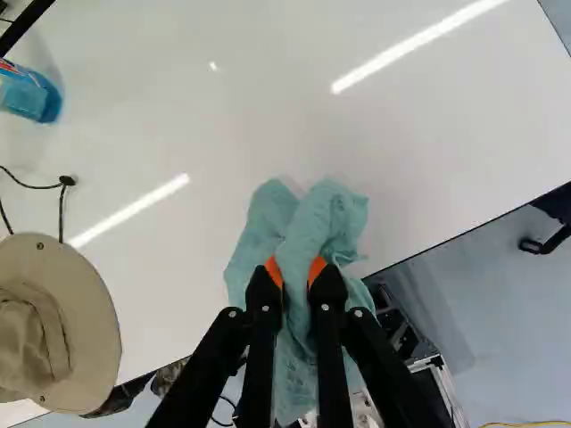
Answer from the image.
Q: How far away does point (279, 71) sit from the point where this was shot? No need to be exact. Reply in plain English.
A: Point (279, 71) lies at roughly 26 centimeters from the camera.
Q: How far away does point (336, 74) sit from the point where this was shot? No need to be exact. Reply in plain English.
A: From the viewpoint of this photo, point (336, 74) is 26 centimeters away.
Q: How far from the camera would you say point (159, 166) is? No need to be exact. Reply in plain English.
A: Point (159, 166) is at a depth of 30 centimeters.
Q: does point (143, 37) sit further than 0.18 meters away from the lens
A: yes
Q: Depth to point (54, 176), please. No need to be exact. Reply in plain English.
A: The camera sees point (54, 176) at a depth of 32 centimeters.
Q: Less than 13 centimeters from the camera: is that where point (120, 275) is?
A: no
